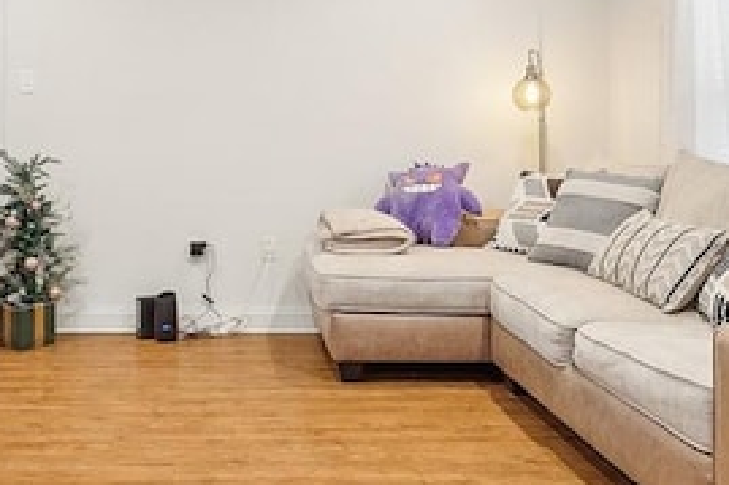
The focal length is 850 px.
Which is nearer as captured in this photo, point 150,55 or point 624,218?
point 624,218

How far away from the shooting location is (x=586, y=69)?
503cm

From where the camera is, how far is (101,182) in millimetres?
4610

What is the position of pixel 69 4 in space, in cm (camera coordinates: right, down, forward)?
(-165, -133, 446)

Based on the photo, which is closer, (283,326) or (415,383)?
(415,383)

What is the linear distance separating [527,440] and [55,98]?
2990 millimetres

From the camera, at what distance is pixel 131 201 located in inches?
183

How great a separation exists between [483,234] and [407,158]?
2.18 feet

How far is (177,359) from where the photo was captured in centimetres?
419

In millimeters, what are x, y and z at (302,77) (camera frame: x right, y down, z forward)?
(-359, -939, 4741)

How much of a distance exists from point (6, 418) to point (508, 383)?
2099mm

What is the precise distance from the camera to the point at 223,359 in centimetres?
422

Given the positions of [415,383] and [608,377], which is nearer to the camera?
[608,377]

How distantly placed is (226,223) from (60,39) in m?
1.40

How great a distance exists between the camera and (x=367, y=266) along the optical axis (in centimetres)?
388

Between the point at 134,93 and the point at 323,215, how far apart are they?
128cm

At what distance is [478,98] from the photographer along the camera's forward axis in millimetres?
4921

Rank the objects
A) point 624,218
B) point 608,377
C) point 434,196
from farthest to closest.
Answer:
point 434,196 → point 624,218 → point 608,377

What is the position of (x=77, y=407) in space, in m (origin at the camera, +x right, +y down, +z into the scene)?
(-1.16, 0.66, 3.37)

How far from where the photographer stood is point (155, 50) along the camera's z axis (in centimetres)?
459

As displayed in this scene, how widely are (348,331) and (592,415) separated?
120 cm

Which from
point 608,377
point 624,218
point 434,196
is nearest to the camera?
point 608,377

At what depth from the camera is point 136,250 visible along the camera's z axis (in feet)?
15.4
